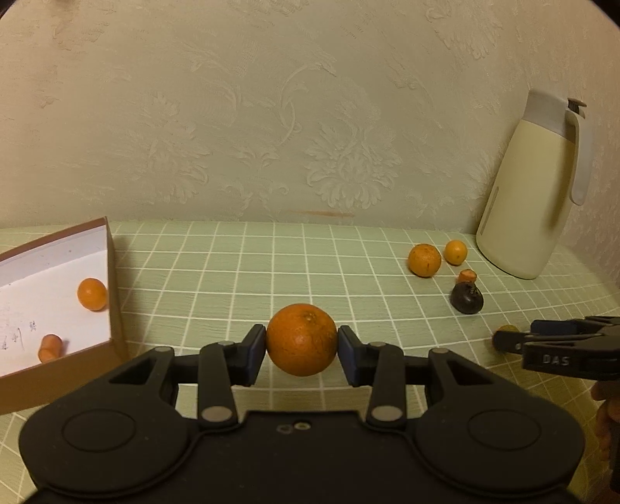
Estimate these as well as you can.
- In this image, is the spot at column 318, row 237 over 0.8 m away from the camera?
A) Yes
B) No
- B) No
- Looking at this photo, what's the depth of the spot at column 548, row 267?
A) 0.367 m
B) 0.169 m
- A) 0.367 m
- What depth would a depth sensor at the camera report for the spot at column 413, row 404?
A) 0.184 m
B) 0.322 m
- A) 0.184 m
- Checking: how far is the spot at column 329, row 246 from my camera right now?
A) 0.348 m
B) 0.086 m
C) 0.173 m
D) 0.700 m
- A) 0.348 m
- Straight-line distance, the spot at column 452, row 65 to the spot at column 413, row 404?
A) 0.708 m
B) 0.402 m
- B) 0.402 m
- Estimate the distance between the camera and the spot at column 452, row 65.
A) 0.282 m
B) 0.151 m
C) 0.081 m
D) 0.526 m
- A) 0.282 m
